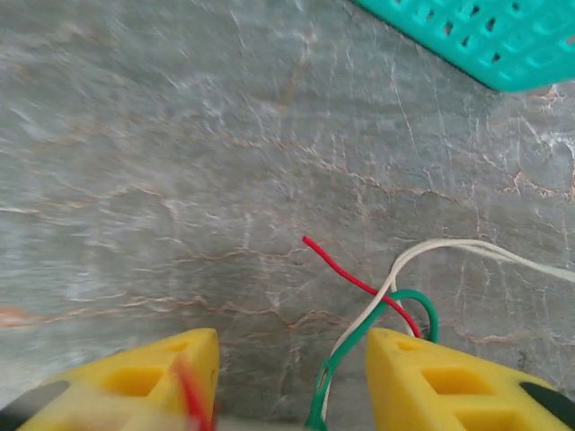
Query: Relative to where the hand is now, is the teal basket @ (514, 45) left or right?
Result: Right
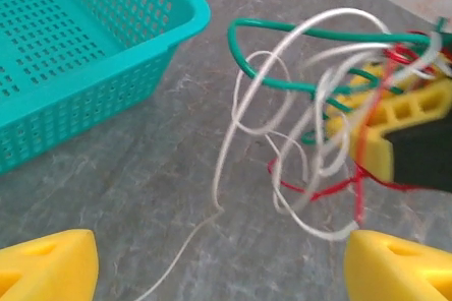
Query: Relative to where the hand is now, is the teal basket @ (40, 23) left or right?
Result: Left
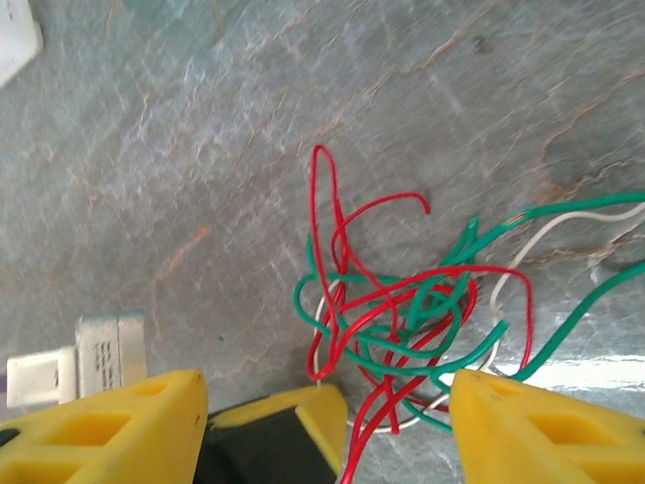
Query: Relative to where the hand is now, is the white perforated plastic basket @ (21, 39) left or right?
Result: Left
